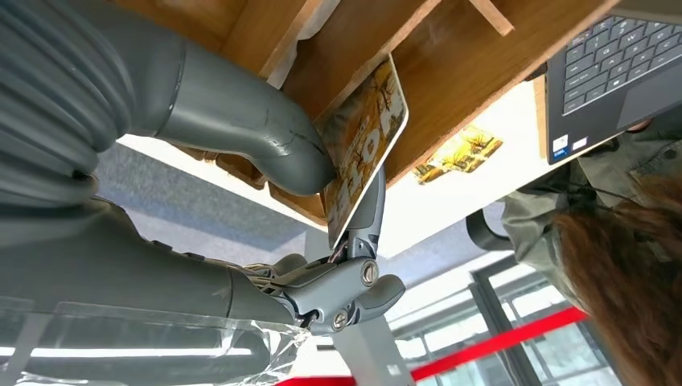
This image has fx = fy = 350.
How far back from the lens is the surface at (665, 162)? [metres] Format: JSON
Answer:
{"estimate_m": 0.564}
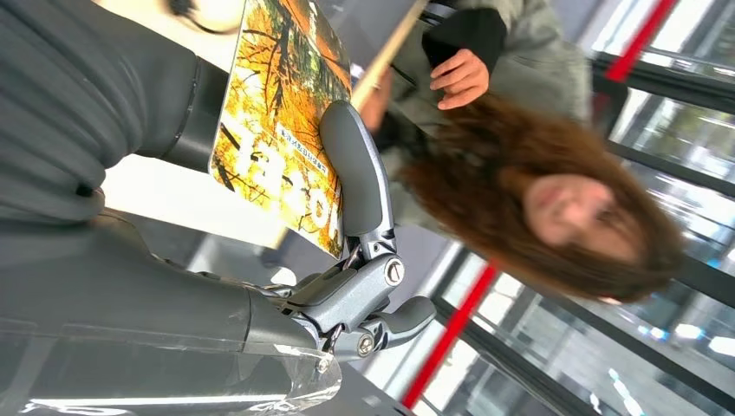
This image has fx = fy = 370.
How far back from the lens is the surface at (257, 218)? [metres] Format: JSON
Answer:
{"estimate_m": 0.579}
